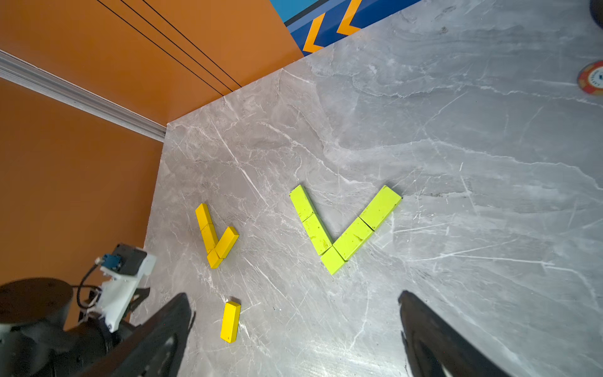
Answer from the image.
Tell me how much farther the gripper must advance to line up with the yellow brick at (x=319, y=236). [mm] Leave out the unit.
221
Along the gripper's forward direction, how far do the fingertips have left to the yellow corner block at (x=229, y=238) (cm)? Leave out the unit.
30.6
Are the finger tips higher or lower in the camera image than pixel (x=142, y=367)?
higher
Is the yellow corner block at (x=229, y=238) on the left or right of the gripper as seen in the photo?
left
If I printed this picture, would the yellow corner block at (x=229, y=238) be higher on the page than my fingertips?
yes
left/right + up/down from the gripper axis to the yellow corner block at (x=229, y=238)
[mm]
149 left; 223 down
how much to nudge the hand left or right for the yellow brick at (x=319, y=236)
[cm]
3.9 right
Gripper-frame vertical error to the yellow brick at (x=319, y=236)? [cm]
14.5 down
